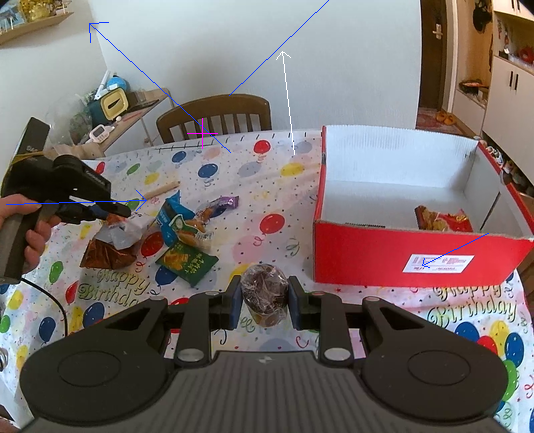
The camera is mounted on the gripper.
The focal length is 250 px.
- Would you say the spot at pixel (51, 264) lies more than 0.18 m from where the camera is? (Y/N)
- Y
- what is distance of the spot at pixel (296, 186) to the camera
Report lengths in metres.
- Measured from the camera, the spot at pixel (296, 186) is 0.420 m away.
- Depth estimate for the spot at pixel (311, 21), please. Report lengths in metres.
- The picture puts the spot at pixel (311, 21) at a depth of 0.802 m.
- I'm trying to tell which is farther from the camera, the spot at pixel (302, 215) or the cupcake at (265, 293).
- Comparing the cupcake at (265, 293) and the spot at pixel (302, 215), the more distant object is the spot at pixel (302, 215).
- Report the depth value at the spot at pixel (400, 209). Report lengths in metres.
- The distance from the camera to the spot at pixel (400, 209) is 0.343 m.
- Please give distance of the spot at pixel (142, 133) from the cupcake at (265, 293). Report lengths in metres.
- The real-world distance between the spot at pixel (142, 133) and the cupcake at (265, 293) is approximately 1.042 m.
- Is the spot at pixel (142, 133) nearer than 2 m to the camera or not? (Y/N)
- Y
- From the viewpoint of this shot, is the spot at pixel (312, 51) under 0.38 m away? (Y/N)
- N
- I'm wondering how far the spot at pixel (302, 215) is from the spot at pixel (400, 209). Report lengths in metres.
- As the crow flies, the spot at pixel (400, 209) to the spot at pixel (302, 215) is 0.153 m.
